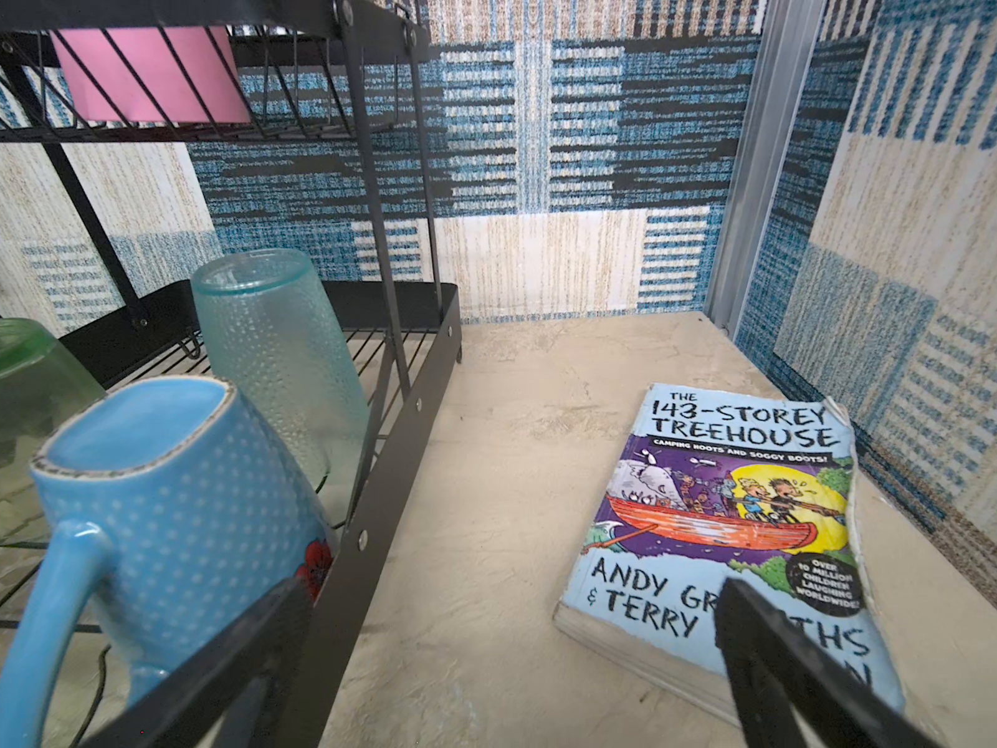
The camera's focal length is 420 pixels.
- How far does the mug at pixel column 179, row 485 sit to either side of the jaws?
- Left: 4.2 inches
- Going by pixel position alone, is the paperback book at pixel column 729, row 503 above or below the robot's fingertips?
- Above
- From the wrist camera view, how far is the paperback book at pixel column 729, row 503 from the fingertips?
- Roughly 7.5 inches
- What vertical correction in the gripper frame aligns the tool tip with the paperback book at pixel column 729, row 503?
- Down: 3.2 inches
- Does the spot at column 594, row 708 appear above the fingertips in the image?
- No
